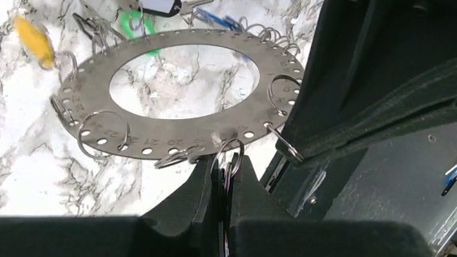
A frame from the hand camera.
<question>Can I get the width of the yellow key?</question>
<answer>about 1.8 cm</answer>
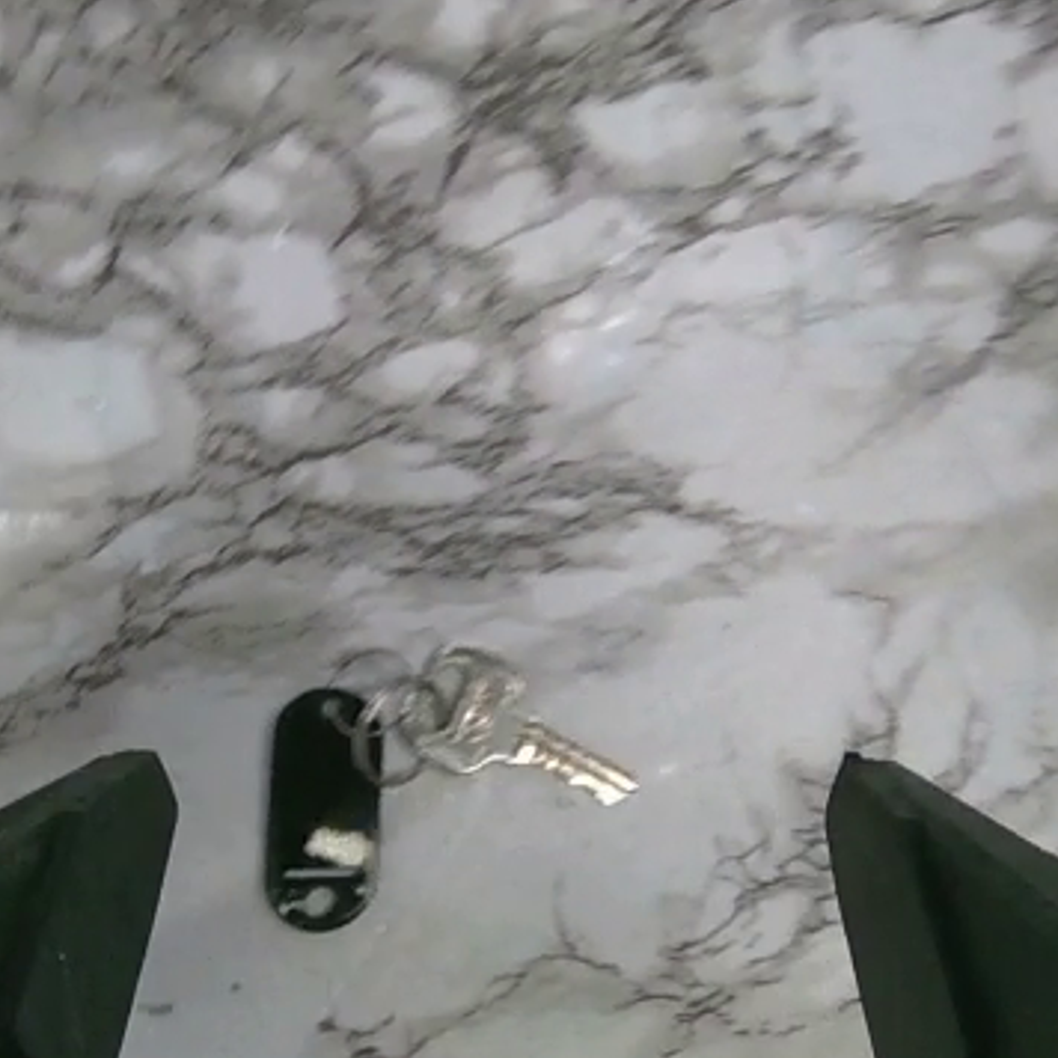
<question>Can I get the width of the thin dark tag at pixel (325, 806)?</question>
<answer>about 2.2 cm</answer>
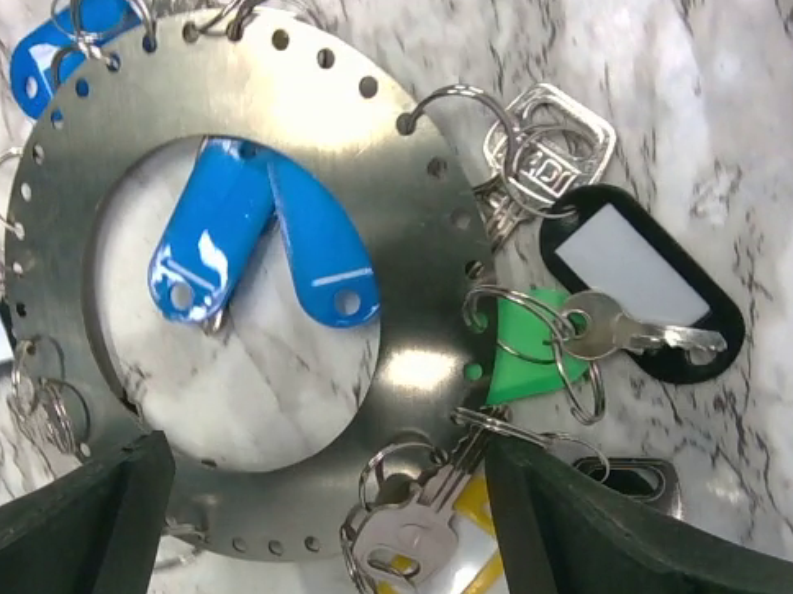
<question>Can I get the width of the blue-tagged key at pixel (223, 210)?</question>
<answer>about 2.2 cm</answer>
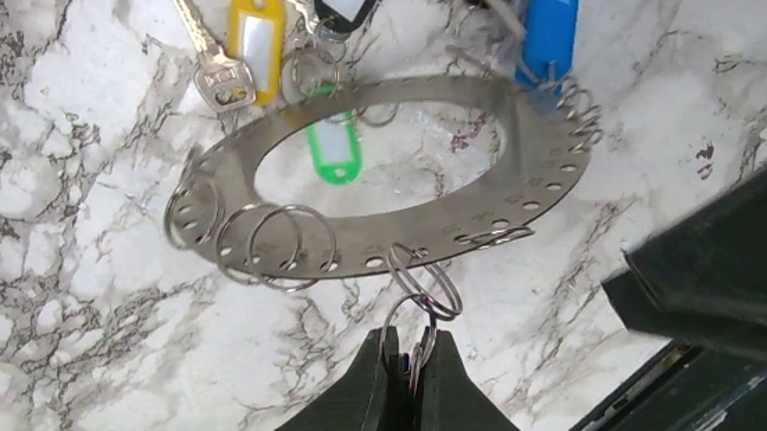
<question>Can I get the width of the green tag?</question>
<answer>about 2.3 cm</answer>
